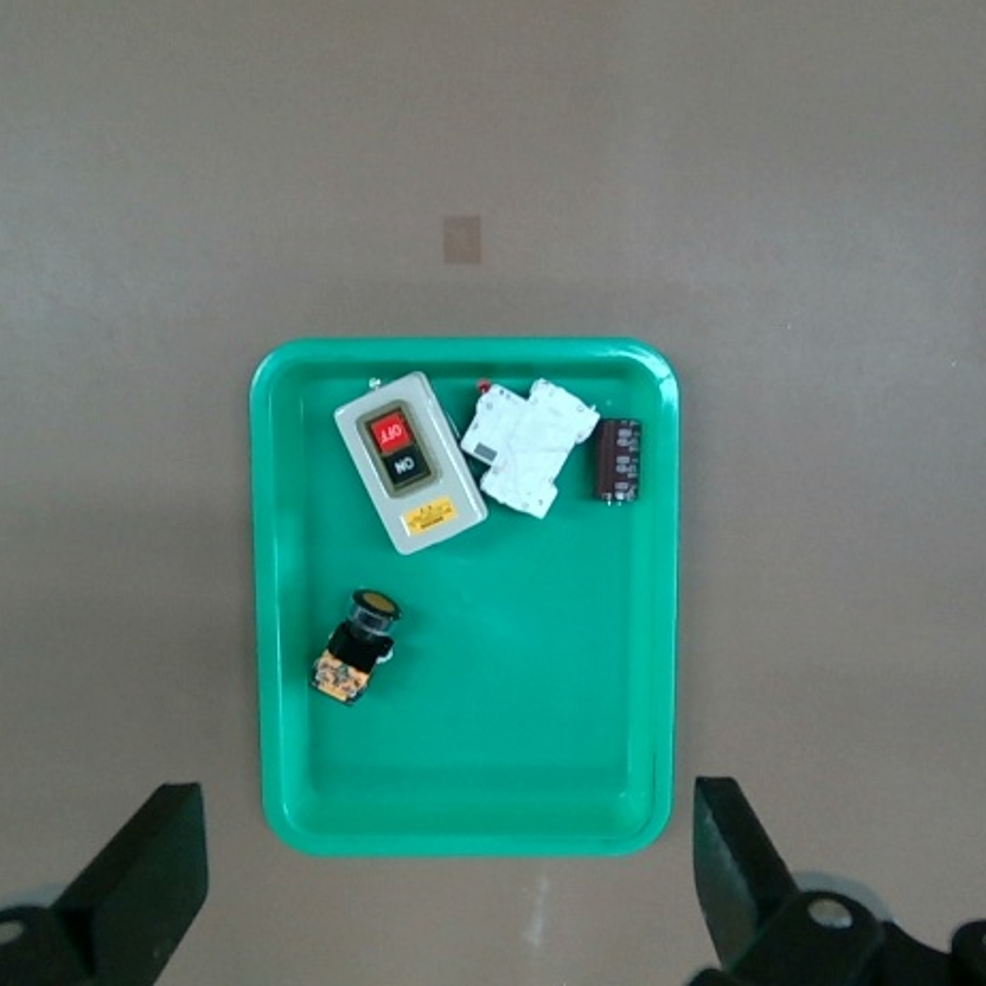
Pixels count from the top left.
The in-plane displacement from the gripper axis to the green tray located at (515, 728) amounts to 16 millimetres to the right and 136 millimetres down.
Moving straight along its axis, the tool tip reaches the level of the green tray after 379 millimetres.
